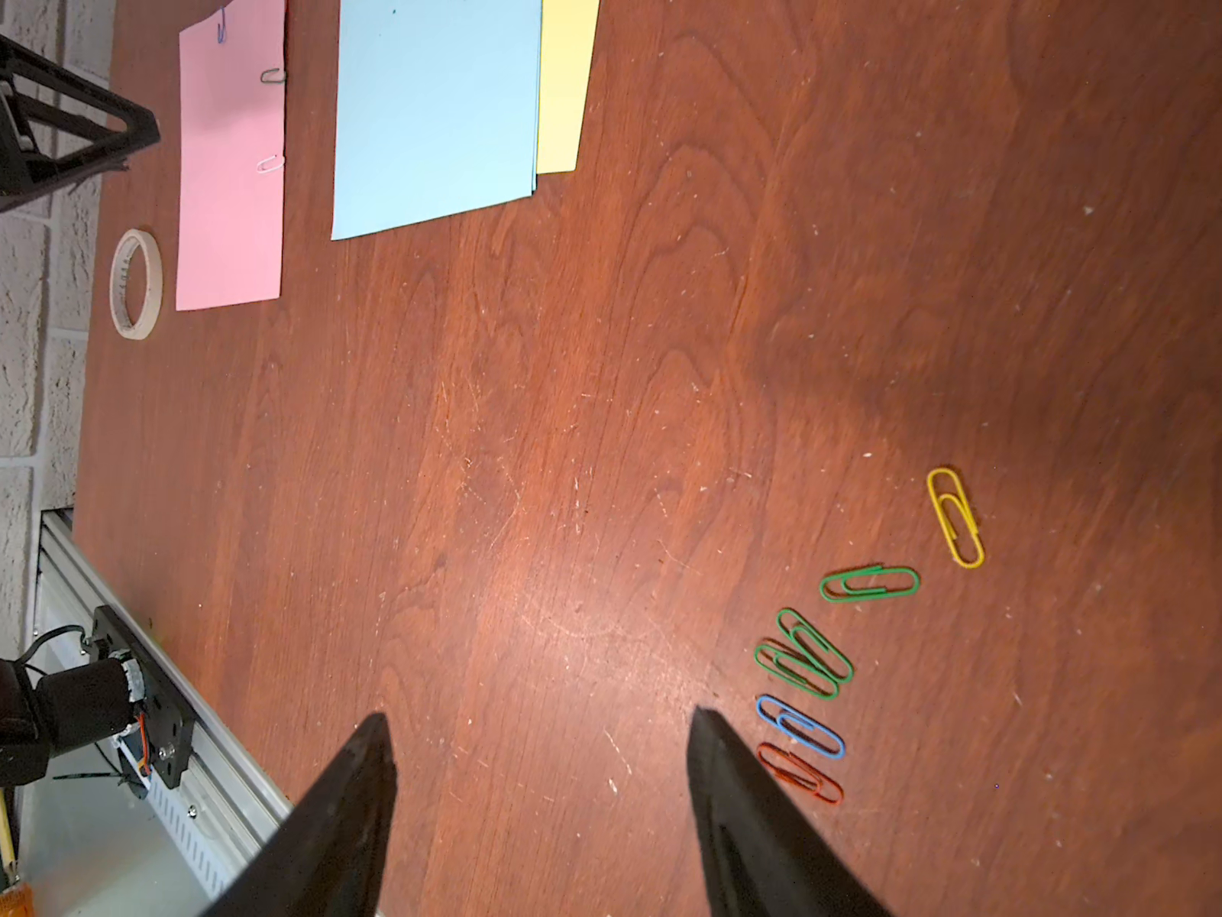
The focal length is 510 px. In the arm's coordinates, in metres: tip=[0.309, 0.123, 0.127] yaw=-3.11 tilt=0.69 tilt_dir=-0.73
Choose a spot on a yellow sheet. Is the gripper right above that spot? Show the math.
Yellow sheet: pixel (564, 87)
Spot straight below the gripper: (709, 592)
Error right in the image ≈ -0.063 m
Error up in the image ≈ 0.199 m
Image right, in the arm's axes = (cos(yaw), sin(yaw)) = (cos(-3.11), sin(-3.11)) = (-1.000, -0.032)
Image up, in the arm's axes = (-sin(yaw), cos(yaw)) = (0.032, -1.000)
Move = error right * image right + error up * image up = -0.063 * (-1.000, -0.032) + 0.199 * (0.032, -1.000) = (0.069, -0.197) m
New position = tip + move = (0.309, 0.123) + (0.069, -0.197) = (0.378, -0.074) m
Distance to move = sqrt(0.069^2 + (-0.197)^2) = 0.209 m
Lined up (within 0.02 m)? 0.209 >= 0.02, so no
